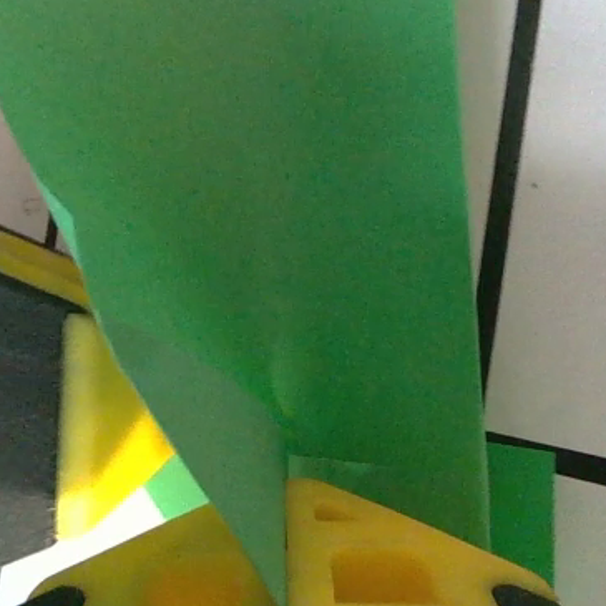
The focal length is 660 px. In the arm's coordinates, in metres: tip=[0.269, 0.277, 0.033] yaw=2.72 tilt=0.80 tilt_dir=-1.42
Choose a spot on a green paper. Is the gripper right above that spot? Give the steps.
Green paper: at (223, 77)
Going straight down, the gripper lands at: (345, 496)
Gap right in the image ≈ -0.017 m
Gap up in the image ≈ 0.078 m
Image right, in the arm's axes = (cos(yaw), sin(yaw)) = (cos(2.72), sin(2.72)) = (-0.912, 0.409)
Image up, in the arm's axes = (-sin(yaw), cos(yaw)) = (-0.409, -0.912)
Move = gap right × image right + gap up × image up = -0.017 × (-0.912, 0.409) + 0.078 × (-0.409, -0.912) = (-0.016, -0.078) m
Target = tip + move = (0.269, 0.277) + (-0.016, -0.078) = (0.253, 0.199) m
Distance to move = √((-0.016)² + (-0.078)²) = 0.080 m
Lined up (within 0.02 m)? 0.080 ≥ 0.02, so no
